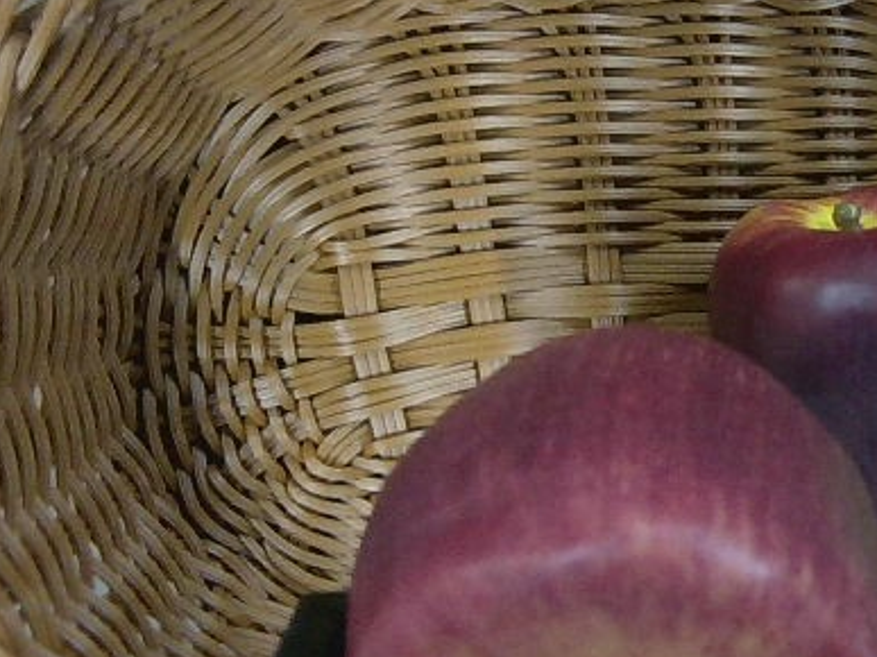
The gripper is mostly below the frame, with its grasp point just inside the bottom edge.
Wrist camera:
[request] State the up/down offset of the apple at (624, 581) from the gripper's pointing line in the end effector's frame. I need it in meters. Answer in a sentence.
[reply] Measured in the wrist cam image, the apple at (624, 581)'s vertical distance from the end effector's aim line is 0.026 metres up.
